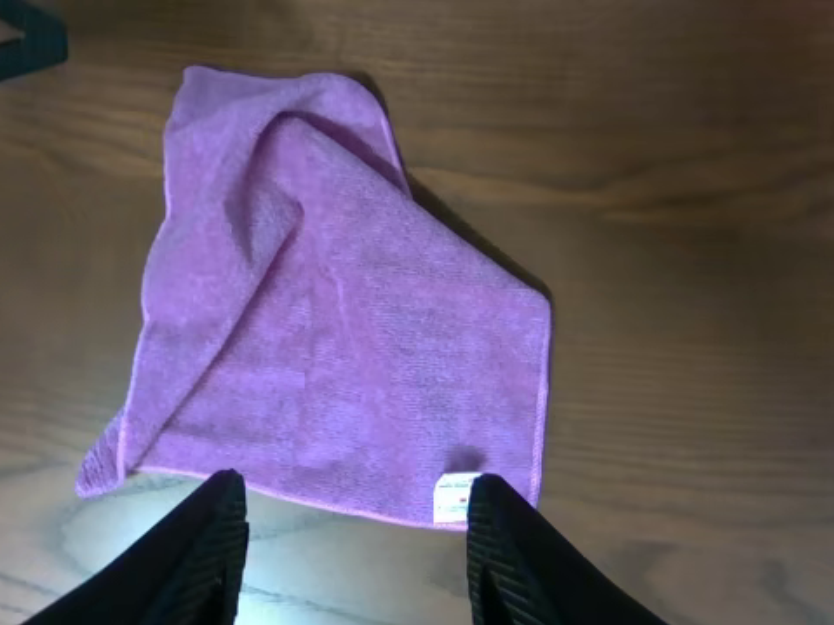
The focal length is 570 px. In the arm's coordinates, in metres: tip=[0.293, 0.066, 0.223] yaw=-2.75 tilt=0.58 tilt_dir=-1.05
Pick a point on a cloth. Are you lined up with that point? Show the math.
Cloth: at (338, 368)
Going straight down, the gripper lands at: (388, 432)
Offset right in the picture ≈ -0.029 m
Offset up in the picture ≈ 0.035 m
Picture right, in the arm's axes = (cos(yaw), sin(yaw)) = (cos(-2.75), sin(-2.75)) = (-0.924, -0.382)
Picture up, in the arm's axes = (-sin(yaw), cos(yaw)) = (0.382, -0.924)
Move = offset right × picture right + offset up × picture up = -0.029 × (-0.924, -0.382) + 0.035 × (0.382, -0.924) = (0.040, -0.021) m
Goal = tip + move = (0.293, 0.066) + (0.040, -0.021) = (0.333, 0.045) m
Distance to move = √(0.040² + (-0.021)²) = 0.045 m
Lined up (within 0.02 m)? 0.045 ≥ 0.02, so no
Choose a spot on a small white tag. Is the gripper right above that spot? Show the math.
Small white tag: at (455, 484)
Going straight down, the gripper lands at: (388, 432)
Offset right in the picture ≈ 0.037 m
Offset up in the picture ≈ -0.028 m
Picture right, in the arm's axes = (cos(yaw), sin(yaw)) = (cos(-2.75), sin(-2.75)) = (-0.924, -0.382)
Picture up, in the arm's axes = (-sin(yaw), cos(yaw)) = (0.382, -0.924)
Move = offset right × picture right + offset up × picture up = 0.037 × (-0.924, -0.382) + (-0.028) × (0.382, -0.924) = (-0.045, 0.012) m
Goal = tip + move = (0.293, 0.066) + (-0.045, 0.012) = (0.248, 0.078) m
Distance to move = √((-0.045)² + 0.012²) = 0.047 m
Lined up (within 0.02 m)? 0.047 ≥ 0.02, so no
